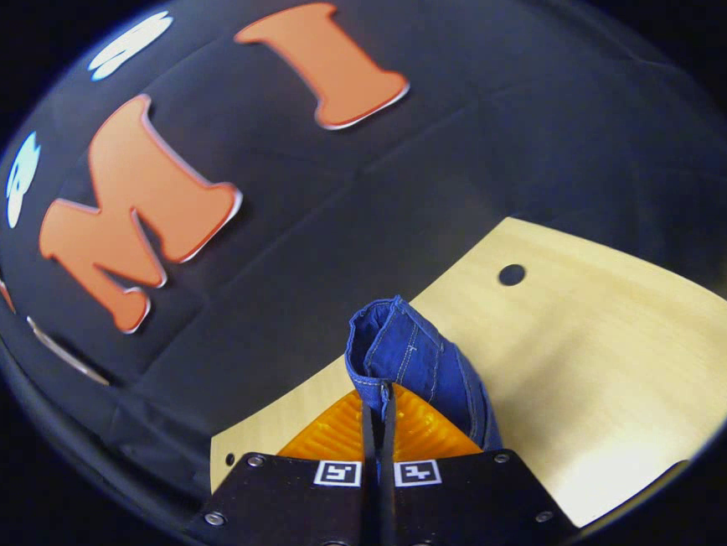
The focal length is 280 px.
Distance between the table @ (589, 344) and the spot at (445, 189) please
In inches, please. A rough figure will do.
16 inches
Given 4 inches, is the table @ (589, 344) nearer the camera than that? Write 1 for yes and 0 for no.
0
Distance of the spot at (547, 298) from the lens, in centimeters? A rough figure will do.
34 centimeters
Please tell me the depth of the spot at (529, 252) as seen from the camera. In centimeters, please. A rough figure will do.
43 centimeters
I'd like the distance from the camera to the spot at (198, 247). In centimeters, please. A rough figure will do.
36 centimeters
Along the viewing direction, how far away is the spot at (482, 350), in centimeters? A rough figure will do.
36 centimeters
